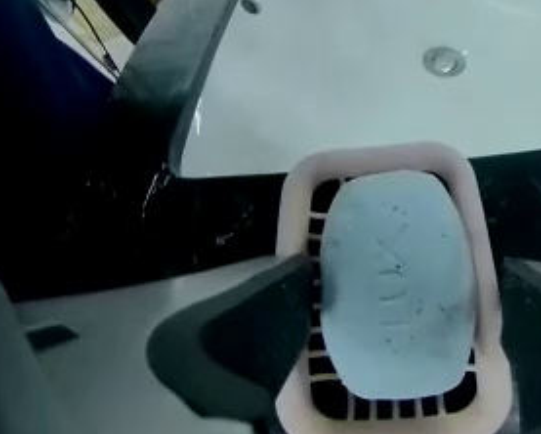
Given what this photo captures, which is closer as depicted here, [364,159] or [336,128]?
[364,159]

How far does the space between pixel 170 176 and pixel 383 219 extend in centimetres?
14.1

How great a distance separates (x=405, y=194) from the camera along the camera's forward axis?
0.309 feet

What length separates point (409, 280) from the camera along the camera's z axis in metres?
0.093

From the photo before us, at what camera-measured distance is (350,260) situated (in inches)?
4.07

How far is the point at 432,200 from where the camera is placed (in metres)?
0.090

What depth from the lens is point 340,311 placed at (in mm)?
105

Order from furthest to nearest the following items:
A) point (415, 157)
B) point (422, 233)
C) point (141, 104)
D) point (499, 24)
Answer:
point (141, 104) → point (499, 24) → point (415, 157) → point (422, 233)

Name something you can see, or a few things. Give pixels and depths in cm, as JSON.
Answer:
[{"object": "pink soap dish", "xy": [374, 165], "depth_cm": 12.0}]

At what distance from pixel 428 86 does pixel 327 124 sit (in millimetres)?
71

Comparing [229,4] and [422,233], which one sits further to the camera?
[229,4]

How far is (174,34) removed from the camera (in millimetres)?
247

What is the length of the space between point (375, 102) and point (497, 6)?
142 millimetres

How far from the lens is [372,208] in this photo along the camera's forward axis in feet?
0.325

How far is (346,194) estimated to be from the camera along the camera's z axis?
10.5 cm

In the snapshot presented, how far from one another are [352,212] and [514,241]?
7.8 centimetres

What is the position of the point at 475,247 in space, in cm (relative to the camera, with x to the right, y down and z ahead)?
(6.6, 1.5, 8.6)

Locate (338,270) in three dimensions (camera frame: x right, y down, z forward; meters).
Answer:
(0.023, 0.019, 0.106)
